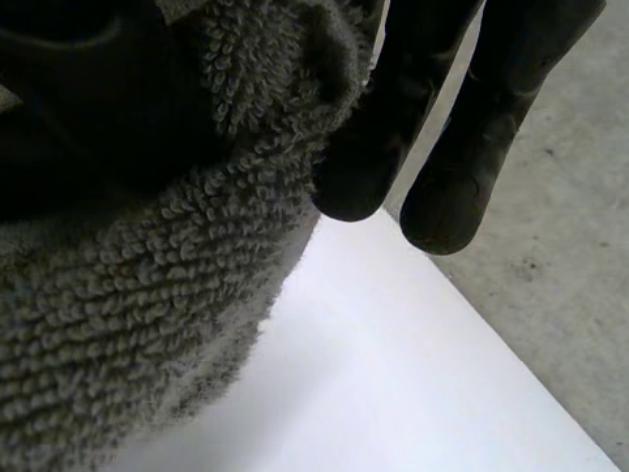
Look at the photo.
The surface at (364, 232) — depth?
54.5 cm
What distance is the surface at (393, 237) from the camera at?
58.4 cm
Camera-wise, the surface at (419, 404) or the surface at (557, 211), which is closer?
the surface at (419, 404)
